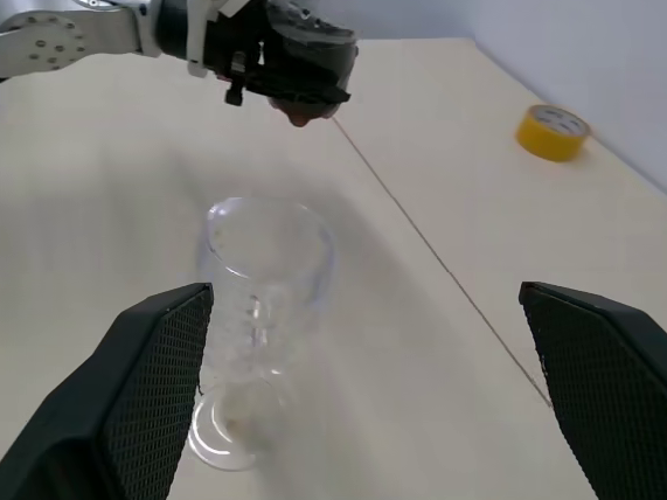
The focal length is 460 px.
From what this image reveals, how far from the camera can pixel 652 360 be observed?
6.6 centimetres

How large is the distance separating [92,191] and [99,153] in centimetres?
5.7

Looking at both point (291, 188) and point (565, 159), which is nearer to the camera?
point (291, 188)

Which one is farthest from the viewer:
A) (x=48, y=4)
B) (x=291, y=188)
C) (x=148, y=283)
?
(x=291, y=188)

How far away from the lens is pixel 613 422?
0.073 meters

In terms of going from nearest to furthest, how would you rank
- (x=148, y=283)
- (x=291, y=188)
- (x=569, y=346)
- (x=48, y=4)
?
(x=569, y=346)
(x=48, y=4)
(x=148, y=283)
(x=291, y=188)

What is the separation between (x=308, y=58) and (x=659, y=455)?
11.30 inches

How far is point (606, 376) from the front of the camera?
0.075m

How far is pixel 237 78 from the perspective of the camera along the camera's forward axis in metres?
0.309

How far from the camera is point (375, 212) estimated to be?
48.3 centimetres

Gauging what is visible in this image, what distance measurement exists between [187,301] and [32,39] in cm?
29.5

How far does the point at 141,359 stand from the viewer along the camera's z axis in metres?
0.066

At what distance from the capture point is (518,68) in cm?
77.4

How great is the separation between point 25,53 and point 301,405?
29.8cm

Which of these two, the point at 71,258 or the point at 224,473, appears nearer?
the point at 224,473

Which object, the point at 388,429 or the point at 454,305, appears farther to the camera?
the point at 454,305

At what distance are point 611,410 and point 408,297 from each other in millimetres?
341

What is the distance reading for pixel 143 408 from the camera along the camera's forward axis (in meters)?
0.066

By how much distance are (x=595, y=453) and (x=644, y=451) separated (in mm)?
13

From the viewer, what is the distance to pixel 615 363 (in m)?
0.073

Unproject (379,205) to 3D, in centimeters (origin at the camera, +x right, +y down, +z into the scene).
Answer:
(4.8, -4.8, 49.2)

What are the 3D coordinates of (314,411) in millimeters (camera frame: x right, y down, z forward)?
(-13, 114, 324)

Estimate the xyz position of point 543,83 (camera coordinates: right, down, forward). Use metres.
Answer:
(0.333, -0.264, 0.739)
